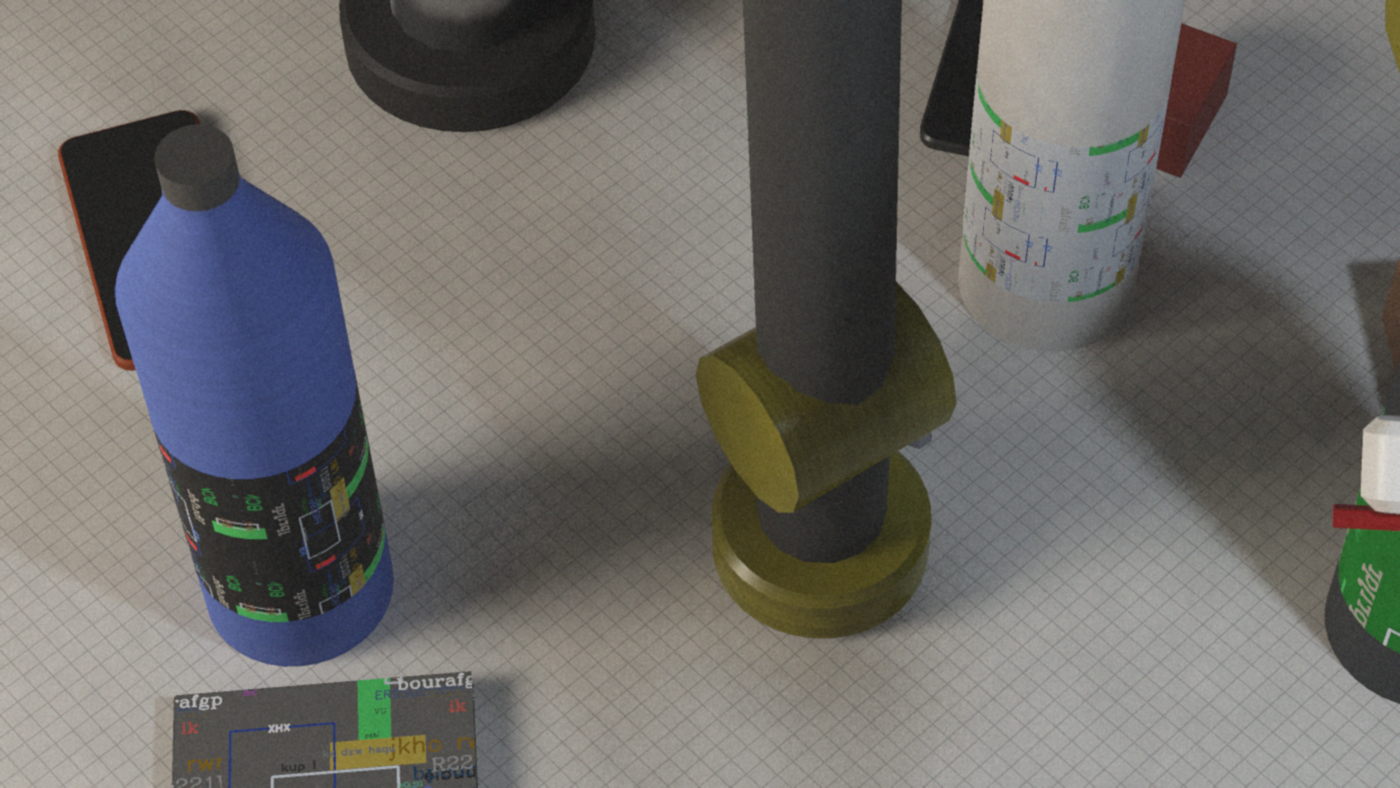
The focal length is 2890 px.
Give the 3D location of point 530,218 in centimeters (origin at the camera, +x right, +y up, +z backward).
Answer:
(-8.7, 9.0, -147.6)

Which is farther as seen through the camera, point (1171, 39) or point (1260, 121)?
point (1260, 121)

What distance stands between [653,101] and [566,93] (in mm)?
46

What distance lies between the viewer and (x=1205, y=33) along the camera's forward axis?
148.6 cm

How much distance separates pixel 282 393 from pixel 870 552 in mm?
299

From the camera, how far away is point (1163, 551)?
1.353 meters

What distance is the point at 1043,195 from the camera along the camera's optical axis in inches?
52.21

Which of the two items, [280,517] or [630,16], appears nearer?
[280,517]

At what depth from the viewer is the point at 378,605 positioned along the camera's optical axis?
1.328 m

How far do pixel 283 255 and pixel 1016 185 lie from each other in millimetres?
369

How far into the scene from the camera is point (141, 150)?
1495 millimetres

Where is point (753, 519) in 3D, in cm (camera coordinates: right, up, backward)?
(2.5, -5.8, -132.6)

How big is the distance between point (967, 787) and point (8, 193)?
58.9cm

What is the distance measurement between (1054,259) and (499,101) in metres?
0.312

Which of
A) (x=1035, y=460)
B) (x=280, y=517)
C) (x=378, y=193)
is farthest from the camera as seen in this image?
(x=378, y=193)

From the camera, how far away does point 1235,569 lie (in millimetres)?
1347

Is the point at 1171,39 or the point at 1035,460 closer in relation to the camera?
the point at 1171,39

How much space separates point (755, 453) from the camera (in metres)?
1.240

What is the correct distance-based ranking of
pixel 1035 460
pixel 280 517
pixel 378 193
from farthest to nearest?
pixel 378 193
pixel 1035 460
pixel 280 517

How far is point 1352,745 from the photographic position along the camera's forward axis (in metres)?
1.293

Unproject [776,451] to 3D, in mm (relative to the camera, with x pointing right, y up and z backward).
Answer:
(32, -24, -1216)

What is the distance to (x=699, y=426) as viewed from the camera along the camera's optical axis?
4.590 feet

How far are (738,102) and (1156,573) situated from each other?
1.150ft
